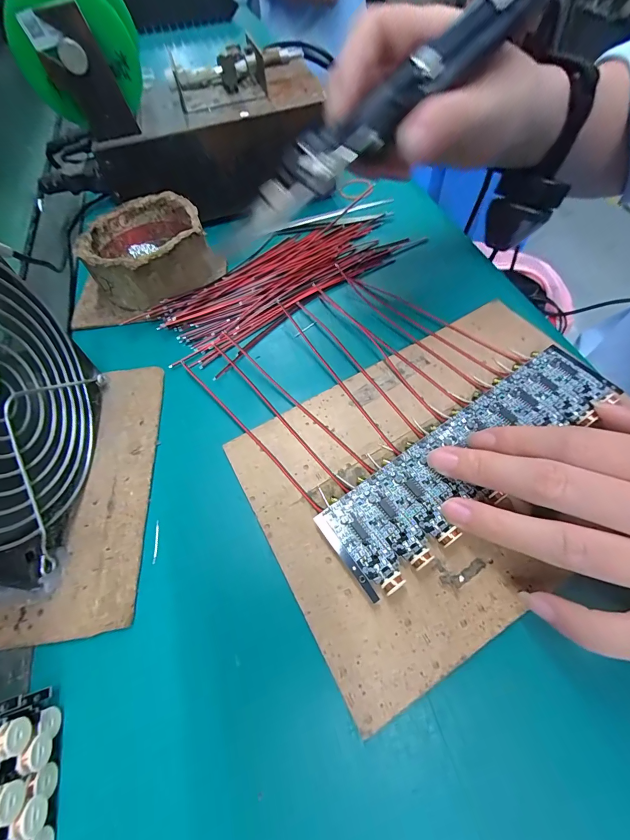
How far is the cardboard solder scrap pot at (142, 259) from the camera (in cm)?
25.3
